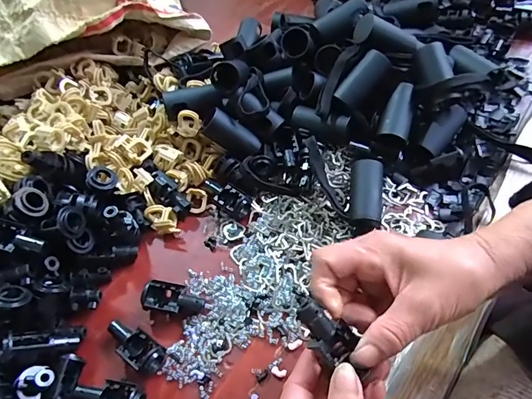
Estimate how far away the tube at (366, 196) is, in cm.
38.2
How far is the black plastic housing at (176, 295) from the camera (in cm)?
35.4
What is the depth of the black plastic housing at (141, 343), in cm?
33.1
